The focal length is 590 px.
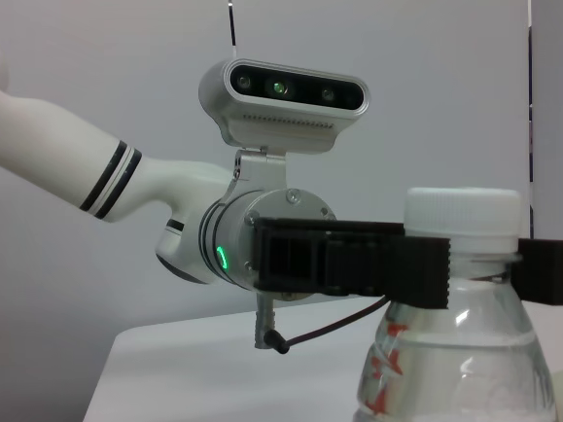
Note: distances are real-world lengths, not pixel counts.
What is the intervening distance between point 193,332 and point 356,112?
49.8cm

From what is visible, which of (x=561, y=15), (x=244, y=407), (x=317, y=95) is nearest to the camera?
(x=317, y=95)

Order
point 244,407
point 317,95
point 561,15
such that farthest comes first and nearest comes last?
point 561,15 > point 244,407 > point 317,95

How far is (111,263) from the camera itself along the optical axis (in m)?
0.79

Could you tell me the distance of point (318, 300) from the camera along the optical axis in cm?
83.3

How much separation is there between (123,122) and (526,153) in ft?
1.85

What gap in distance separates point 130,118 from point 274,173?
1.534ft

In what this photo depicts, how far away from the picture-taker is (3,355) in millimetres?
782

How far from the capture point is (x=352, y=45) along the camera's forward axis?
79.3 centimetres

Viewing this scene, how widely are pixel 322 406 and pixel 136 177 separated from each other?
0.893 ft

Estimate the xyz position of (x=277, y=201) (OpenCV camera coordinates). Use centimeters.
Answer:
(-0.2, -0.5, 32.1)

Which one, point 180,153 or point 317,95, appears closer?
point 317,95

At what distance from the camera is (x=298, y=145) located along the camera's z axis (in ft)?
1.16

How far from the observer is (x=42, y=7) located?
2.427 feet

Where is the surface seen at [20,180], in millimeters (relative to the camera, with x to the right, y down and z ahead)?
(-325, -38, 751)

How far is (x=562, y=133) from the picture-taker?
0.77m

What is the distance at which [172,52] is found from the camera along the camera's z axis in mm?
770

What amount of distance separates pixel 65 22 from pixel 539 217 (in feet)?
2.26

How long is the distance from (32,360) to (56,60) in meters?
0.39

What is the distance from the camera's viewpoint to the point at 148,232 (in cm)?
79.0

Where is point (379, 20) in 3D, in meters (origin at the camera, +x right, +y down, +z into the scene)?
(0.132, -0.256, 0.792)
